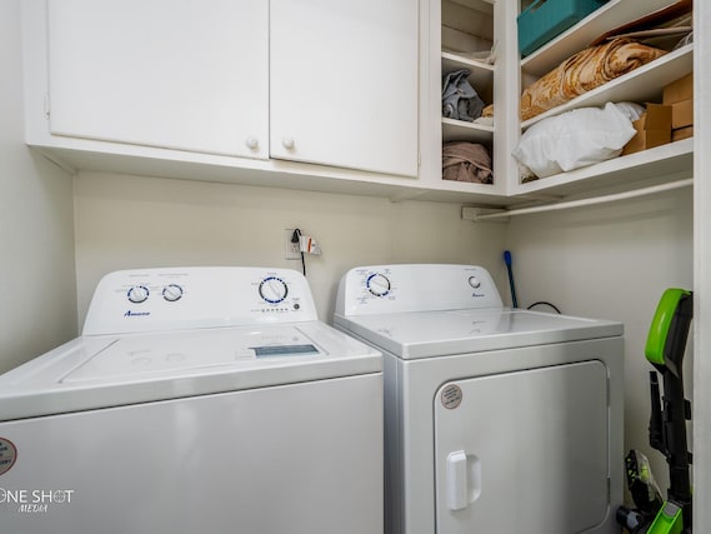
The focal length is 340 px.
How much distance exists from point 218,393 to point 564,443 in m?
0.96

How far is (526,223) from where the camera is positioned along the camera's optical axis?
1809 millimetres

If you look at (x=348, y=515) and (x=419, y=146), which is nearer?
(x=348, y=515)

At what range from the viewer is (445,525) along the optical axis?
843 mm

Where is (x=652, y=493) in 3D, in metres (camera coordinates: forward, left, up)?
(1.06, -0.96, -0.73)

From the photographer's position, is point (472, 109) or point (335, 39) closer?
point (335, 39)

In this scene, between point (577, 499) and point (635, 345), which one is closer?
point (577, 499)

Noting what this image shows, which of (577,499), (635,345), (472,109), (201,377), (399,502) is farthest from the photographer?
(472,109)

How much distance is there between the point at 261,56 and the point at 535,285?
1597 mm

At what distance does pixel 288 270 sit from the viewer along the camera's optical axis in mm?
1277

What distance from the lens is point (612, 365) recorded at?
1.04 m

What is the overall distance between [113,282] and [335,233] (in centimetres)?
83

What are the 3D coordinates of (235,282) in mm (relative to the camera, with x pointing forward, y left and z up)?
(1195, 407, -51)

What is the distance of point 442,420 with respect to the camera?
0.84 metres

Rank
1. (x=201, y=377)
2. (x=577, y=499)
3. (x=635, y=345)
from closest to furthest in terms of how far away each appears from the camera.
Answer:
(x=201, y=377) < (x=577, y=499) < (x=635, y=345)

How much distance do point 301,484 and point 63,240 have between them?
3.52 feet

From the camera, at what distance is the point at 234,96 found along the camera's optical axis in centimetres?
107

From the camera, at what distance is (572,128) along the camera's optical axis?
1.20 m

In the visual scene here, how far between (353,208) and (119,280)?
3.06 feet

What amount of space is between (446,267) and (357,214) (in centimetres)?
48

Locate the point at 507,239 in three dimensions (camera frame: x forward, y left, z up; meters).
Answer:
(1.93, -0.88, 0.16)

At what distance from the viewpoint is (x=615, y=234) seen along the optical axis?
1392 mm

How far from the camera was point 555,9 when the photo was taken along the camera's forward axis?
125 centimetres
